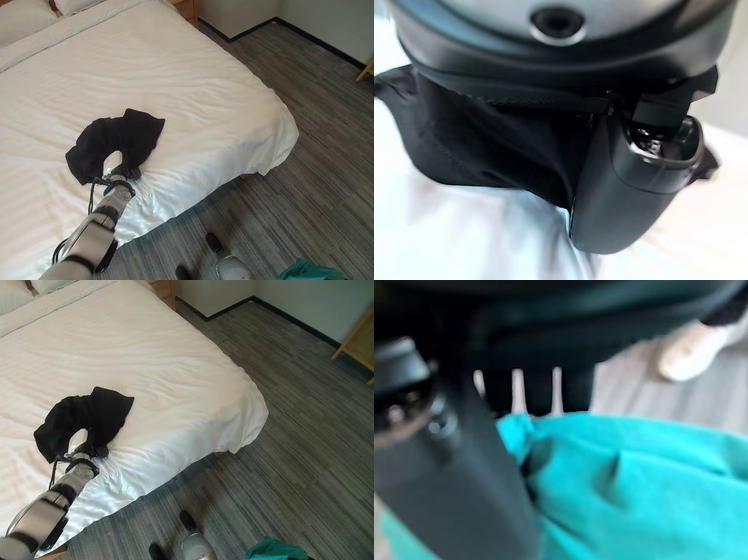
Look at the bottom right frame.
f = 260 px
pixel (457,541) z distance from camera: 0.072 m.
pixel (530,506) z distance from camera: 0.090 m.
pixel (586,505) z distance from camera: 0.115 m.
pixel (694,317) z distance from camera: 0.071 m.
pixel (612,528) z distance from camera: 0.110 m.
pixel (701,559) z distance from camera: 0.093 m.
